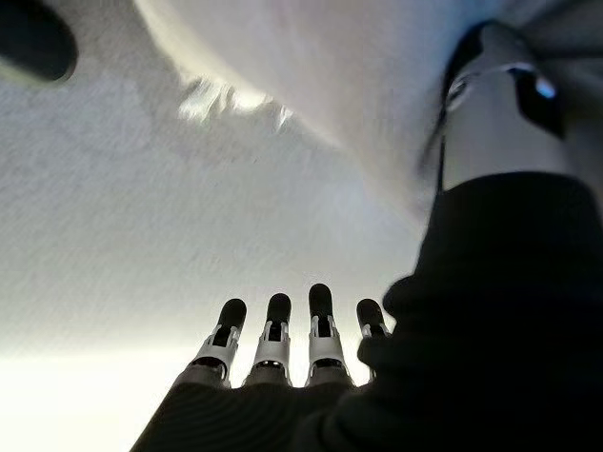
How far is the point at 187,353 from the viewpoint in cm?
41.3

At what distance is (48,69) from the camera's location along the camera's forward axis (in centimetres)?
22.2

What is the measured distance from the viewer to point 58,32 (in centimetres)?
21.6

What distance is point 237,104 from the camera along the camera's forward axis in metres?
0.290

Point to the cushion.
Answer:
(339, 83)

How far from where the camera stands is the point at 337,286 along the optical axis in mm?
479

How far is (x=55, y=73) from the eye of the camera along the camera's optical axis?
0.227m

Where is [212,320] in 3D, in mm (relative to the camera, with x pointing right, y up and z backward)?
(-124, -132, -404)

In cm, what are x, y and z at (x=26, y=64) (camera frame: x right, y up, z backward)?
(-20.3, 12.0, -21.2)

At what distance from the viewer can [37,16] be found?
205mm

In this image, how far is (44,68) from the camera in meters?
0.221
